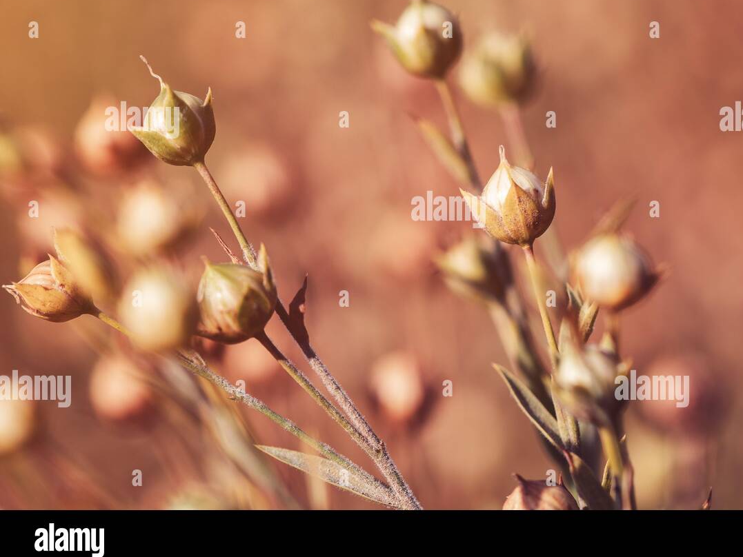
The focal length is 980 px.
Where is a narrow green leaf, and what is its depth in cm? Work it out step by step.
Position in the image: (334, 473)
Edges: (256, 445), (397, 500)
Size in the image = sqrt((397 - 256)^2 + (500 - 445)^2) = 151 px
Actual size ≈ 1.4 cm
Depth = focal length * actual size / size in the image = 980 * 1.4 / 151 = 9.1 cm
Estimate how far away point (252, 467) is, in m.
0.11
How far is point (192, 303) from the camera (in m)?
0.09
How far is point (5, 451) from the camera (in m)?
0.12
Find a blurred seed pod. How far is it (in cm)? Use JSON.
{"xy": [612, 271], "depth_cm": 8.6}
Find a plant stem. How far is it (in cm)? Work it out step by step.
Position in the image: (320, 369)
Edges: (194, 165), (409, 509)
Size in the image = sqrt((409 - 194)^2 + (509 - 165)^2) = 406 px
Actual size ≈ 3.7 cm
Depth = focal length * actual size / size in the image = 980 * 3.7 / 406 = 8.9 cm
